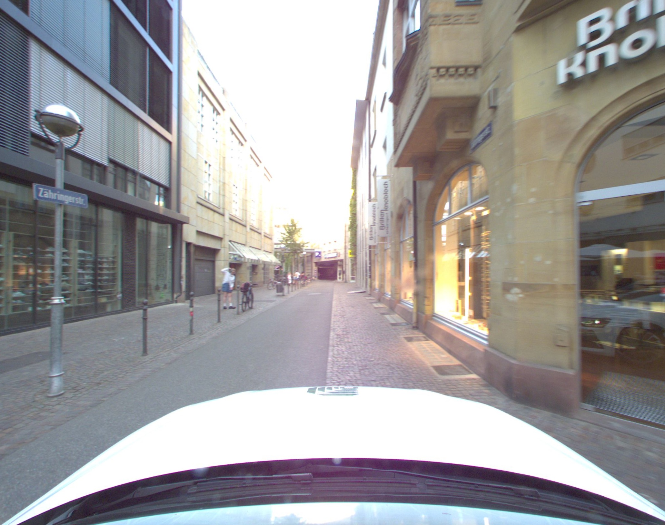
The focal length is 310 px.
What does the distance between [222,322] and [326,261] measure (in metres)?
42.8

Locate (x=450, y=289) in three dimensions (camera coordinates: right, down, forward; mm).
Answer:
(2801, 630, 7448)

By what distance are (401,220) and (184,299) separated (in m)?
11.6

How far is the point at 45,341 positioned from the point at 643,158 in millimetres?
11567

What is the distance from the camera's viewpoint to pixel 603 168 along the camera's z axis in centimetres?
503

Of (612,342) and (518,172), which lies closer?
(518,172)

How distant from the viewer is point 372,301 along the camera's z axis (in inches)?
594

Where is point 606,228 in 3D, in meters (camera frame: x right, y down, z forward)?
(9.99, -1.20, 11.57)

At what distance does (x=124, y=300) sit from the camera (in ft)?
37.6

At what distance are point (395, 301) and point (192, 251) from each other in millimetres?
11715

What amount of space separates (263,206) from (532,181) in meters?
31.1

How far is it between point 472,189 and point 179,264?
13933mm

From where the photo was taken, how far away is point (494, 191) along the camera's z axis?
409 cm

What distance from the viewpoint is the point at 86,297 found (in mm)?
11455

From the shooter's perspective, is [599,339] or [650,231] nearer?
[599,339]

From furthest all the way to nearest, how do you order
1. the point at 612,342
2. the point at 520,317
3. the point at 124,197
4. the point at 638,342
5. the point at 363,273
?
the point at 363,273 → the point at 124,197 → the point at 612,342 → the point at 638,342 → the point at 520,317

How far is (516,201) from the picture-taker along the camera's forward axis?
3619 millimetres

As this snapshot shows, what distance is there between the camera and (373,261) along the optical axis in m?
19.1

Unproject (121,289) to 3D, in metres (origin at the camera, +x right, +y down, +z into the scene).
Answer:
(-7.79, 1.00, 11.42)

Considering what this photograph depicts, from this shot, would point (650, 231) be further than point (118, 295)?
No

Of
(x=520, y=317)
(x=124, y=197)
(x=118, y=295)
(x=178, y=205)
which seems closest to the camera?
(x=520, y=317)

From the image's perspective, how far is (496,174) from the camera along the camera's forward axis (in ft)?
13.2

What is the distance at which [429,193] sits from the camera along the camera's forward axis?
23.2ft
